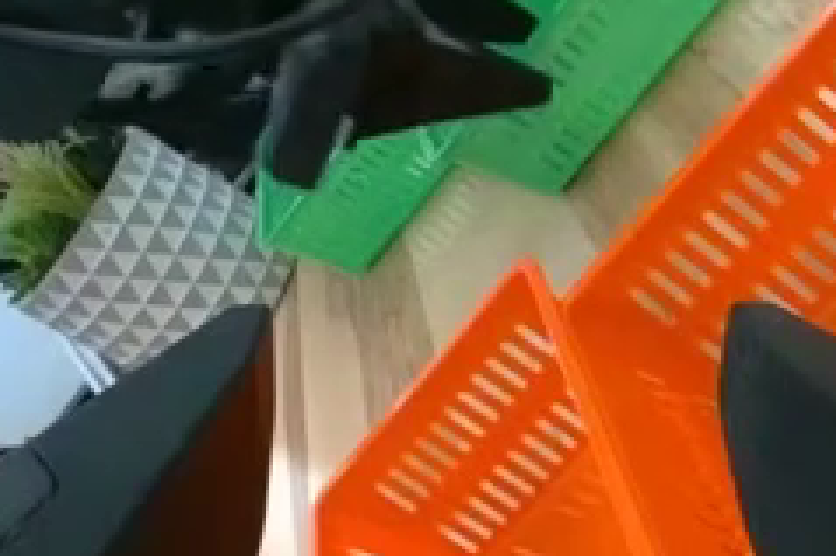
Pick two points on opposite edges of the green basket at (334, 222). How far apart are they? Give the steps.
Actual size ≈ 9.8 cm
Edges: (260, 238), (434, 185)
Size in the image = √((434 - 260)² + (238 - 185)²) = 182 px
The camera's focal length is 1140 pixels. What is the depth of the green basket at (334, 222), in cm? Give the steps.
Distance from the camera = focal length × actual size / size in the image = 1140 × 9.8 / 182 = 61.4 cm
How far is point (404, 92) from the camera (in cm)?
40.4
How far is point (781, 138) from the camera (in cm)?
30.3
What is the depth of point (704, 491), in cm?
28.0
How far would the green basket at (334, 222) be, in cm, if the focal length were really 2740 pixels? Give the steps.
Distance from the camera = focal length × actual size / size in the image = 2740 × 9.8 / 182 = 147.5 cm
